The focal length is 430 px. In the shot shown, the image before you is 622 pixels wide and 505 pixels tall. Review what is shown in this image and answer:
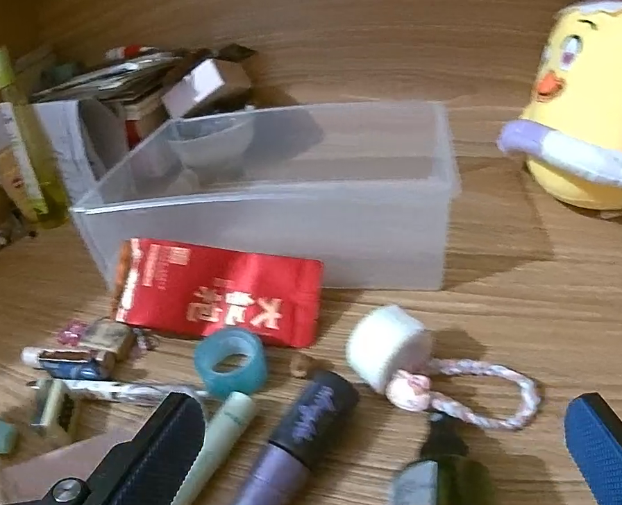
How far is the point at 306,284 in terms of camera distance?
0.840ft

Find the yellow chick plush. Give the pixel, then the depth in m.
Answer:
[607, 123], 0.230 m

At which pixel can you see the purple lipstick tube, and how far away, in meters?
(294, 453), 0.166 meters

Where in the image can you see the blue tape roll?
(230,363)

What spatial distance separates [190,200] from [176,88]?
228 mm

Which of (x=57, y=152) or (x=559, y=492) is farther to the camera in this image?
(x=57, y=152)

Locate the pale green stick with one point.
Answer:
(204,474)

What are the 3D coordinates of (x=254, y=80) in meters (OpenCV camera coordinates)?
(-0.070, -0.198, 0.467)

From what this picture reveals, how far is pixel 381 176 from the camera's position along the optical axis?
1.271ft

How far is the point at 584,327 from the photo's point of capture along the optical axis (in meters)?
0.215

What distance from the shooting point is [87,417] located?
0.224m

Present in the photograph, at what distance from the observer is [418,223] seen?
0.233 meters

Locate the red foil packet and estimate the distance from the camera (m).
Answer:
(218,297), 0.258 m

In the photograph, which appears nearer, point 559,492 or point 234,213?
point 559,492

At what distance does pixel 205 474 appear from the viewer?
0.176m

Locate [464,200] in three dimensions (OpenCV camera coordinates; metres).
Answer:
(0.128, -0.046, 0.346)

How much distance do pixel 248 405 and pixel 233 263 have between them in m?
0.093

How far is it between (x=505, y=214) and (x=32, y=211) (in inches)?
20.26

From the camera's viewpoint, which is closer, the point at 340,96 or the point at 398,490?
the point at 398,490

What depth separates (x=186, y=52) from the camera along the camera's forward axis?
1.527 feet

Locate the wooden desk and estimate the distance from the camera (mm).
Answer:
(565, 318), 224 mm

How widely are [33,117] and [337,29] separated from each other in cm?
34.2

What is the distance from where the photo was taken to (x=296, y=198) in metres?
0.237
